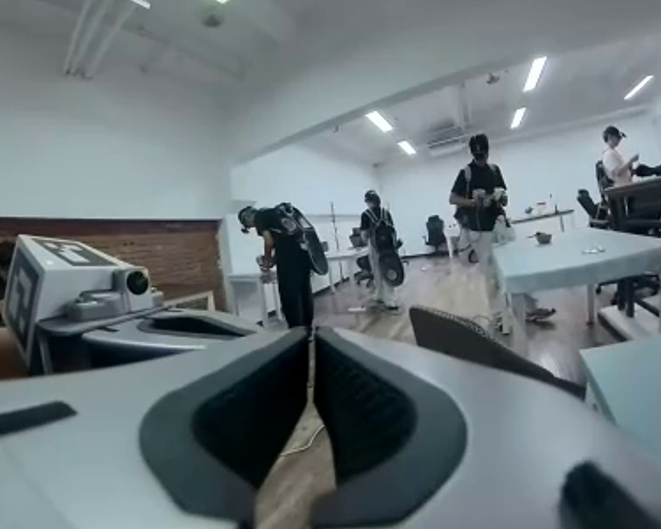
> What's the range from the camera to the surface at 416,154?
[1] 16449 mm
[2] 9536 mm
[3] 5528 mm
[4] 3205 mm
3
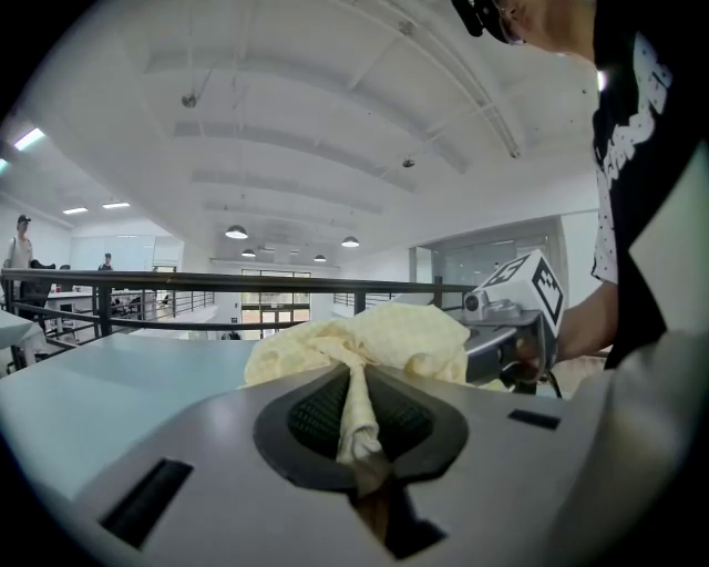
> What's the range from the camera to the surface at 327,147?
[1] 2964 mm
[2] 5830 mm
1
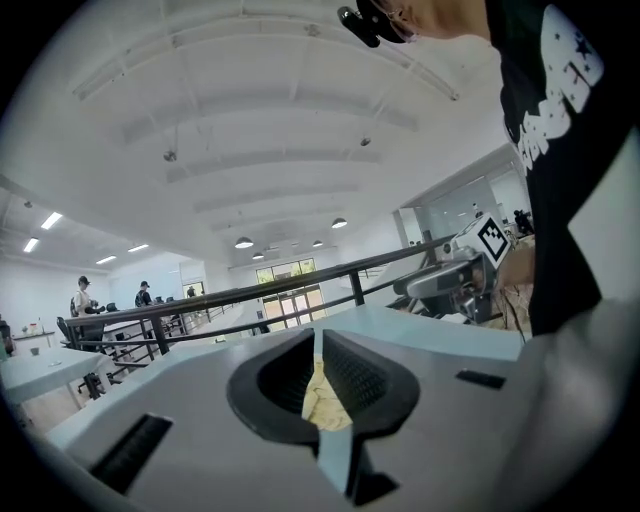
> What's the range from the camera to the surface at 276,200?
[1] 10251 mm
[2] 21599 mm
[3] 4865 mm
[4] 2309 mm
3
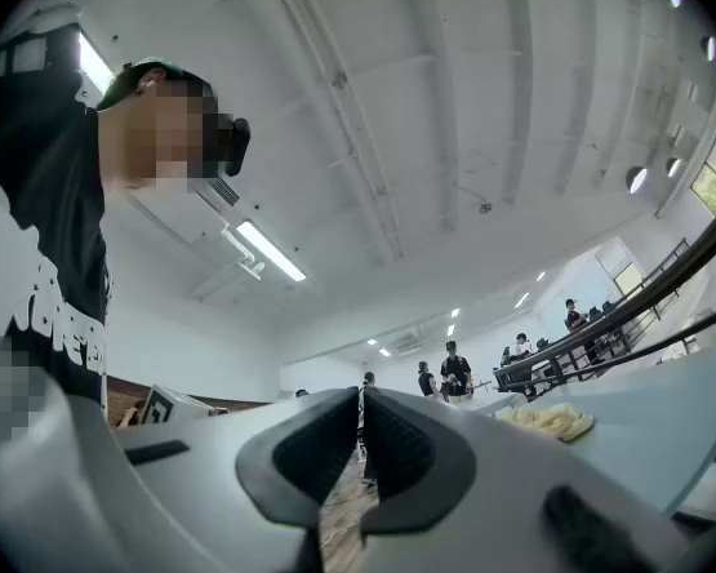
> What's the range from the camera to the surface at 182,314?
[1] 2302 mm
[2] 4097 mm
1
